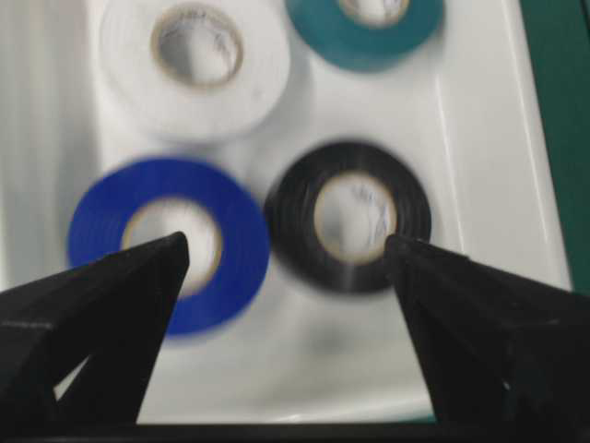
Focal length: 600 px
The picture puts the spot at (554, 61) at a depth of 316 mm.
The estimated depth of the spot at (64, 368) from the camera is 94 mm.
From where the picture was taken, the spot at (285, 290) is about 256 mm away.
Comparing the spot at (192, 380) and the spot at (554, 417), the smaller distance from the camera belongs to the spot at (554, 417).
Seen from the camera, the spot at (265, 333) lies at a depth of 251 mm.
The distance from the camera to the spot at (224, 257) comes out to 232 mm.
